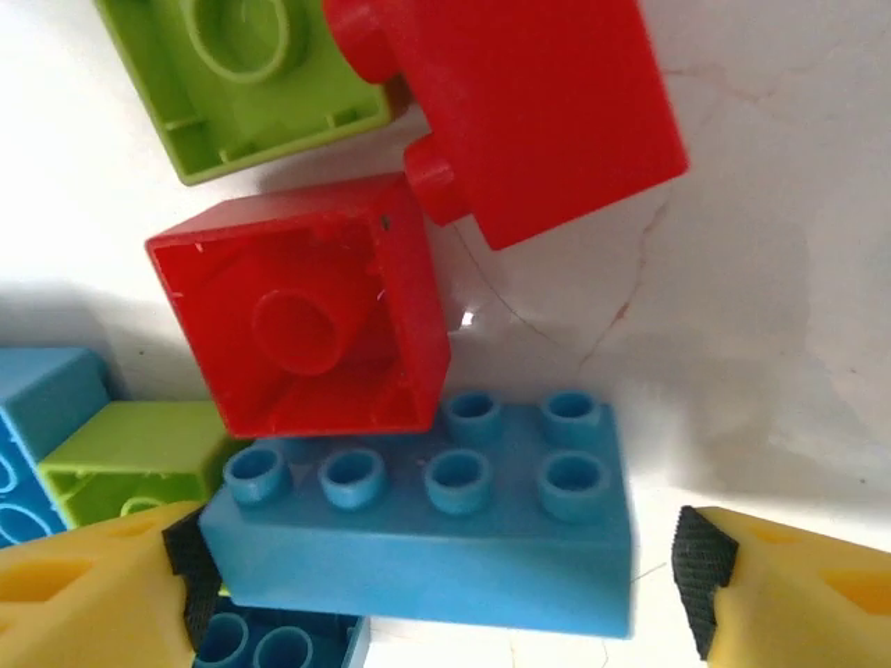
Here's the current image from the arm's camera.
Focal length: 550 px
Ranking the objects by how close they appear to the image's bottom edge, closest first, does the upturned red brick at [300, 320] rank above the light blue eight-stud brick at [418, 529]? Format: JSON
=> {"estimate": "no"}
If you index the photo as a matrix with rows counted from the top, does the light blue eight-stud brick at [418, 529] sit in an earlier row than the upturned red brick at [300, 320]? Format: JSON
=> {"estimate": "no"}
